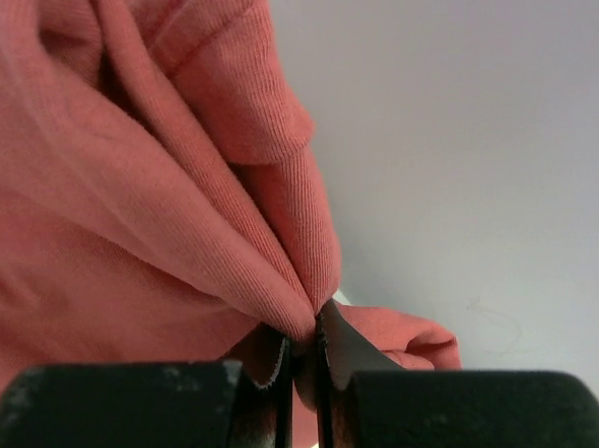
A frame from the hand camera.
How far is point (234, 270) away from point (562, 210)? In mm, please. 173 millimeters
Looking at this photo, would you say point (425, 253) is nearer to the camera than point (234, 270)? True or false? False
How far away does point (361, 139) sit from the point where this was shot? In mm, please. 227 millimeters
